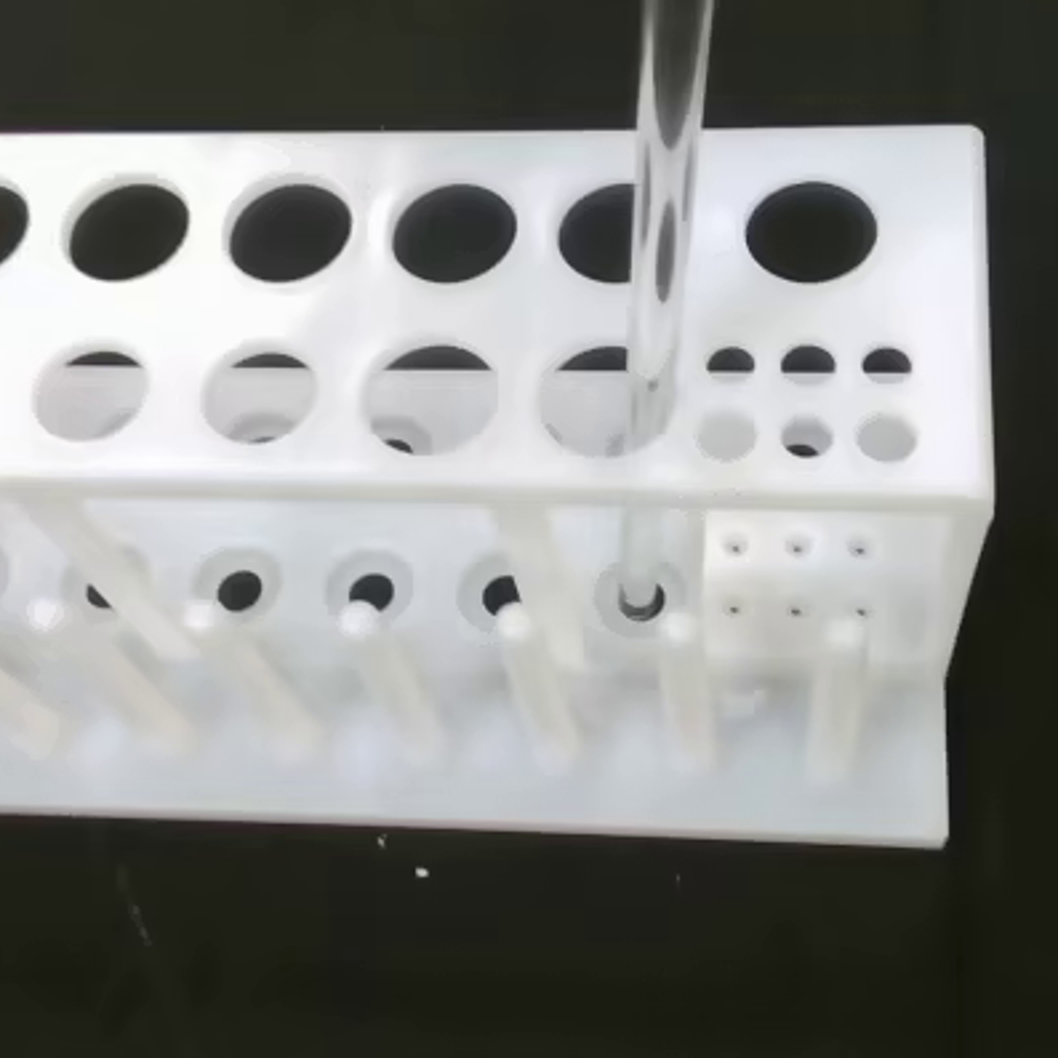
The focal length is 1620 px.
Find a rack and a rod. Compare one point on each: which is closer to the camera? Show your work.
Rack: pixel (944, 273), depth ≈ 26.3 cm
Rod: pixel (672, 193), depth ≈ 20.8 cm
Comparison: 20.8 < 26.3
Closer to the camera: rod
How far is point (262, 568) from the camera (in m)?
0.35
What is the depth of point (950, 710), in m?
0.32
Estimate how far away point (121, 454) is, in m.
0.26
